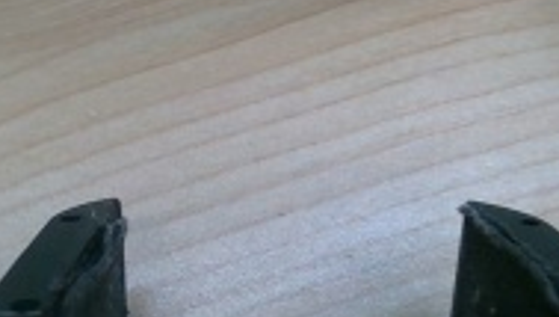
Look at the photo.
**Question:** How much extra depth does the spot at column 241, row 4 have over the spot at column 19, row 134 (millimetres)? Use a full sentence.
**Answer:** Along the optical axis, the spot at column 241, row 4 lies beyond the spot at column 19, row 134 by 28 mm.

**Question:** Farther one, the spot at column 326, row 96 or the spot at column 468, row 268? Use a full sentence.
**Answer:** Of the spot at column 326, row 96 and the spot at column 468, row 268, the more distant from the viewpoint is the spot at column 326, row 96.

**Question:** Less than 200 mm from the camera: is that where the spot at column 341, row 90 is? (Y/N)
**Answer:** Y

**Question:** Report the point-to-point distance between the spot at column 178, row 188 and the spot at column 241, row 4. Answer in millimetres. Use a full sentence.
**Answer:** A straight line from the spot at column 178, row 188 to the spot at column 241, row 4 would be 53 mm long.

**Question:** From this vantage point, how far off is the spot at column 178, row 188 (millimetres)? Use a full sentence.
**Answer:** The depth of the spot at column 178, row 188 is 123 mm.

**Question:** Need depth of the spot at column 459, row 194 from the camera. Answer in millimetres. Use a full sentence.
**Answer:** Along the camera's viewing axis, the spot at column 459, row 194 is 129 mm out.

